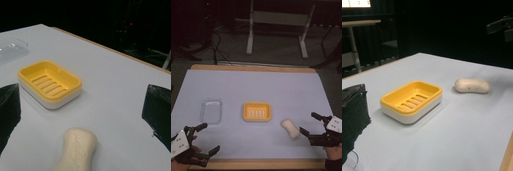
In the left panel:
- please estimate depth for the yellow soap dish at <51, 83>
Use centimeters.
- 34.5cm, roughly.
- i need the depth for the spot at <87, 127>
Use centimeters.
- Depth: 27.6cm.
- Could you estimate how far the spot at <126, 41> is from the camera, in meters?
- Roughly 2.053m from the viewpoint.
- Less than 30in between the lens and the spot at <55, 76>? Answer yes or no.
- Yes.
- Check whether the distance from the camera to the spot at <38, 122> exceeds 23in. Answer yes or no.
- No.
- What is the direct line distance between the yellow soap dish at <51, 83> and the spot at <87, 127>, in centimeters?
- Straight line: 13.2cm.
